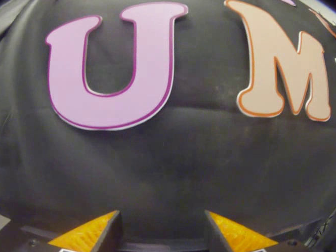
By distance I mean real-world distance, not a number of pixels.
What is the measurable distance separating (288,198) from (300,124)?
0.221 metres

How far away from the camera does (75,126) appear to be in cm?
29.8

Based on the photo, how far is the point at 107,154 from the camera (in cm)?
30.4

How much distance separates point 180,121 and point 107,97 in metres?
0.137

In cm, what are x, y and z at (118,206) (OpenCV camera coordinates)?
(-11.3, 20.3, 31.7)

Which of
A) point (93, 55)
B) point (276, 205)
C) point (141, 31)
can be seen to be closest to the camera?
point (141, 31)

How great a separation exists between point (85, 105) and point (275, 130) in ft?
1.202

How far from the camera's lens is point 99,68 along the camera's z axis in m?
0.275

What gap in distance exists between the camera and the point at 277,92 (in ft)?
0.802

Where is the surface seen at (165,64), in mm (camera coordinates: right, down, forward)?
(-4, -114, 252)

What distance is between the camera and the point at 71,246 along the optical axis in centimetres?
6.2

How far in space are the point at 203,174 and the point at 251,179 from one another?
0.353 feet

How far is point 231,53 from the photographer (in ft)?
0.798

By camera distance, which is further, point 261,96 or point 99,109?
point 99,109

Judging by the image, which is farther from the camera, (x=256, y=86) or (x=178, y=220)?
(x=178, y=220)

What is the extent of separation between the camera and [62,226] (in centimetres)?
33.6

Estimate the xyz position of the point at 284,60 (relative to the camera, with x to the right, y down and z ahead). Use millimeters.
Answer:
(214, -155, 233)

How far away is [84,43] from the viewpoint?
261 millimetres

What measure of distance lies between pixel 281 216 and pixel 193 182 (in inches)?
12.23

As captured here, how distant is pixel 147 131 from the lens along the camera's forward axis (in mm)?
286

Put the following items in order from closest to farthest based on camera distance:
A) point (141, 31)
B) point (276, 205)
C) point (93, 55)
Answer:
1. point (141, 31)
2. point (93, 55)
3. point (276, 205)

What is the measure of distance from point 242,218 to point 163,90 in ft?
1.222
